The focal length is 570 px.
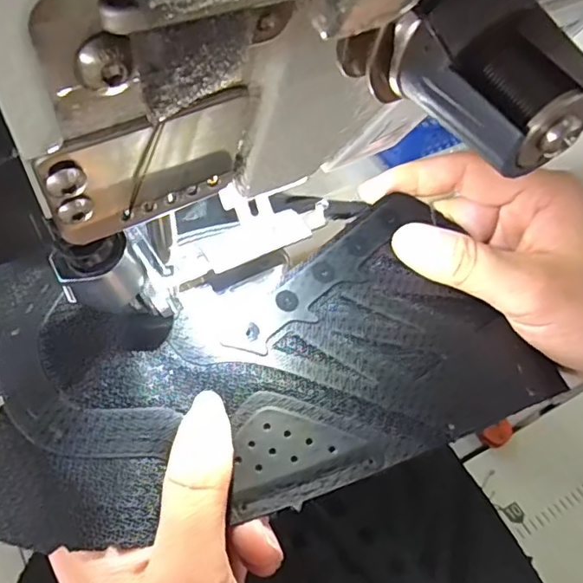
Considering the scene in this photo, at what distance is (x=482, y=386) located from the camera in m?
0.21

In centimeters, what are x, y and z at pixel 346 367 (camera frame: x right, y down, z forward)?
(1.9, 2.7, 20.2)

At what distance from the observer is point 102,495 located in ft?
0.57

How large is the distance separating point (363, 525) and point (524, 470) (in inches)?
5.27

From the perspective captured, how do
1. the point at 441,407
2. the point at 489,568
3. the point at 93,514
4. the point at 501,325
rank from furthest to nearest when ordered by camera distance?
the point at 489,568 → the point at 501,325 → the point at 441,407 → the point at 93,514

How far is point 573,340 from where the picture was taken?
0.21 metres

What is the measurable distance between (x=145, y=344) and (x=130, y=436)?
0.03 m

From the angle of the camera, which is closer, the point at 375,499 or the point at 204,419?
the point at 204,419

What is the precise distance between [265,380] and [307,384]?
0.01m

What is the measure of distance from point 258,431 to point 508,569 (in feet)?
0.58

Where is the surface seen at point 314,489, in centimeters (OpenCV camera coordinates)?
(0.7, 6.3, 18.1)

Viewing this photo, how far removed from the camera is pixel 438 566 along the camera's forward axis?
28.2 centimetres

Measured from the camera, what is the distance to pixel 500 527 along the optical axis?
0.978ft

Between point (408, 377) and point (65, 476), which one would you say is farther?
point (408, 377)

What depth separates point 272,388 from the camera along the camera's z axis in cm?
19.4

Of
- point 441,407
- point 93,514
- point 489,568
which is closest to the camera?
point 93,514

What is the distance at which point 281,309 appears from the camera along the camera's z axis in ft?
0.68

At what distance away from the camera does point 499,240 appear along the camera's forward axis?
0.794 ft

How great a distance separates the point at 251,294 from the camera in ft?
0.69

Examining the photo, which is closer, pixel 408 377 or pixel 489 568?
pixel 408 377

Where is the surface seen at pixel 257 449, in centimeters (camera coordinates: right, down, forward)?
(-1.1, 5.2, 18.6)

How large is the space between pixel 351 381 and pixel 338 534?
0.407ft

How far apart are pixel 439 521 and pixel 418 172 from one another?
178 mm
